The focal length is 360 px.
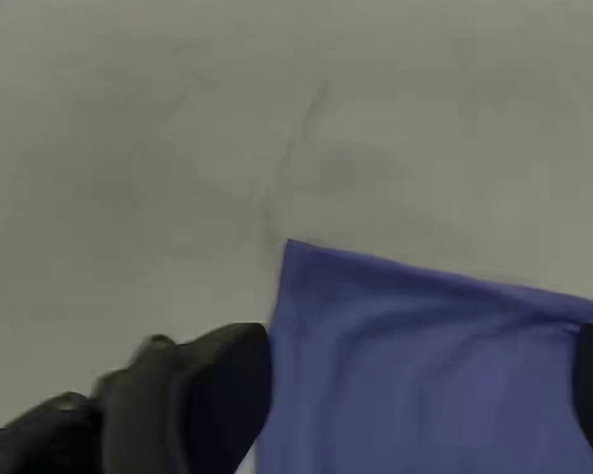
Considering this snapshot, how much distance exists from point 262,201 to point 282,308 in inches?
3.06

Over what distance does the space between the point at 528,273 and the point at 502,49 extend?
29.4 centimetres

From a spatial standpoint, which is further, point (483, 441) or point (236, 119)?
point (236, 119)

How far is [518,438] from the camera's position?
0.562ft

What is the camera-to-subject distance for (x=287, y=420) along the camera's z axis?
0.193m

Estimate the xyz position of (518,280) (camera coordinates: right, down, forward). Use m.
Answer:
(0.150, 0.036, 0.219)

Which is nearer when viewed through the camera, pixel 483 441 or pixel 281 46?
pixel 483 441

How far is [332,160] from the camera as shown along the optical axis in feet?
0.893

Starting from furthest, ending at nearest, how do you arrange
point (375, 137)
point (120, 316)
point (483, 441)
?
point (375, 137)
point (120, 316)
point (483, 441)

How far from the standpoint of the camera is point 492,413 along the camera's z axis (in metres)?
0.180

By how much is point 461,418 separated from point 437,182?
0.560 ft

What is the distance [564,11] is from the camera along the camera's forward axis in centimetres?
40.6

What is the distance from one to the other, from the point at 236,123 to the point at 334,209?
4.47 inches

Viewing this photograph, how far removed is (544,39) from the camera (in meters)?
0.357

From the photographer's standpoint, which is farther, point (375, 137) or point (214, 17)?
point (214, 17)

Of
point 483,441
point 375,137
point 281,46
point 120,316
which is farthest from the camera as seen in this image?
point 281,46

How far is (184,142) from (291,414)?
210mm

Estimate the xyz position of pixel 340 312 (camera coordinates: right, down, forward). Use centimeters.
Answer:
(2.4, 4.5, 21.8)

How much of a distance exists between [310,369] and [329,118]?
0.645ft

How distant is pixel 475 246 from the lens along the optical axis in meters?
0.233

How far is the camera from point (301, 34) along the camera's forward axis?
0.348m

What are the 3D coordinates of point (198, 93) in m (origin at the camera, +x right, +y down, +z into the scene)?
(-0.095, -0.122, 0.309)

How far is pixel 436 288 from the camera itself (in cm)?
21.5
